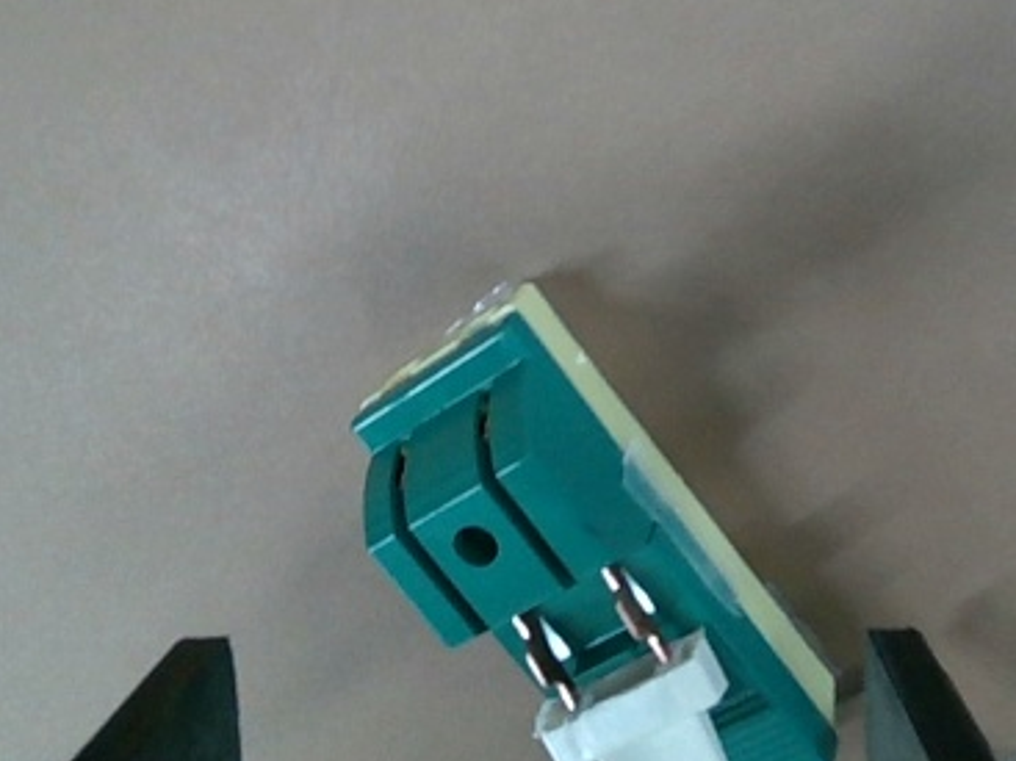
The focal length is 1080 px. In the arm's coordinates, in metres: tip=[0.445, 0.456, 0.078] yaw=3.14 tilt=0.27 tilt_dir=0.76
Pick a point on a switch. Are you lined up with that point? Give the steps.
Switch: at (535, 507)
Where the gripper would land: (608, 508)
Offset right in the image ~ -0.011 m
Offset up in the image ~ 0.004 m
Image right, in the arm's axes = (cos(yaw), sin(yaw)) = (cos(3.14), sin(3.14)) = (-1.000, 0.002)
Image up, in the arm's axes = (-sin(yaw), cos(yaw)) = (-0.002, -1.000)
Move = offset right * image right + offset up * image up = -0.011 * (-1.000, 0.002) + 0.004 * (-0.002, -1.000) = (0.011, -0.004) m
Target = tip + move = (0.445, 0.456) + (0.011, -0.004) = (0.456, 0.452) m
Distance to move = sqrt(0.011**2 + (-0.004)**2) = 0.012 m
Lined up (within 0.02 m)? 0.012 < 0.02, so yes
